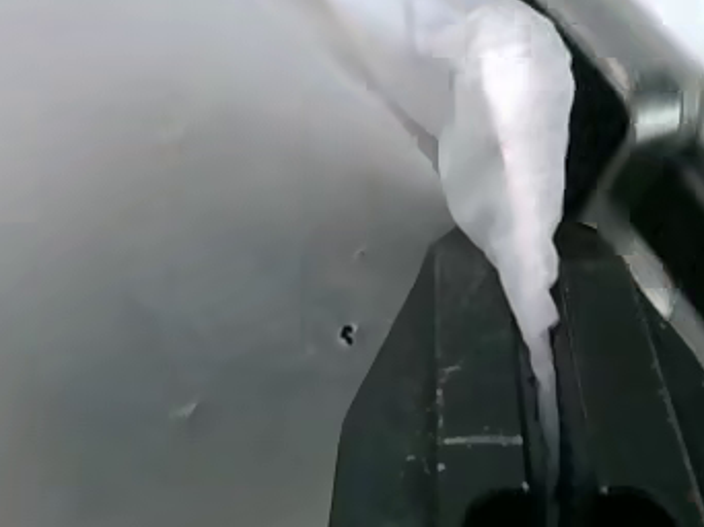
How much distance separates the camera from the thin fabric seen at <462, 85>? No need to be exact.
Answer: 9 cm.
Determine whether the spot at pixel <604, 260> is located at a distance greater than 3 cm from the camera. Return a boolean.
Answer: True
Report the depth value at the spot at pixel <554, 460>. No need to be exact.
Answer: 7 cm.
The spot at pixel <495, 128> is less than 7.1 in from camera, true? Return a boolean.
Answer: True
